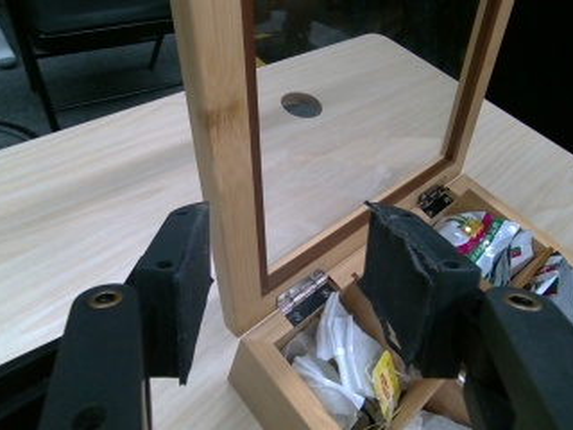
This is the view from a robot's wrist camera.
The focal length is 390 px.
Which horizontal direction must the yellow Lipton tag itself travel to be centred in the picture?
Answer:
left
which way does the yellow Lipton tag need to move to get to the hinge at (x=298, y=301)? left or right?
Answer:
left
Which horizontal direction in the frame leads the hinge to the box at (x=391, y=111)?
Answer:
right
Where is the yellow Lipton tag vertically in the frame compared to the lid, up or down?
Answer:
down
in the photo, does the hinge have to go down or up to get to the yellow Lipton tag?
Answer:
down
